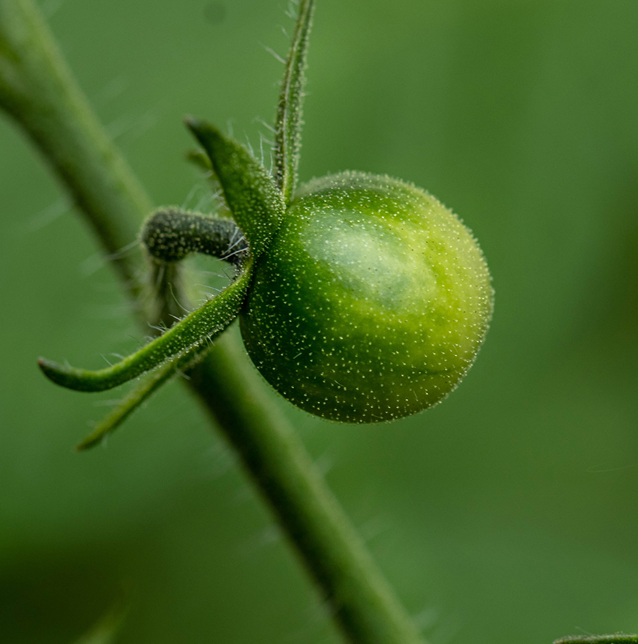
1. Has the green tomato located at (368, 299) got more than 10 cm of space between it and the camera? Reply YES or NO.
NO
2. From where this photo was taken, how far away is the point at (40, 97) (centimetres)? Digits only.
8.4
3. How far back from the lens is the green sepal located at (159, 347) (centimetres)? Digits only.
6.5
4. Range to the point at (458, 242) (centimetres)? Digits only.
7.0
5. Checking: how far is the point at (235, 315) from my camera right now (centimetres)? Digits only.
7.0
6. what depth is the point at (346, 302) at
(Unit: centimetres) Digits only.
6.7
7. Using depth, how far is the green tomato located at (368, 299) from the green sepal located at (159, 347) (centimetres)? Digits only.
1.2
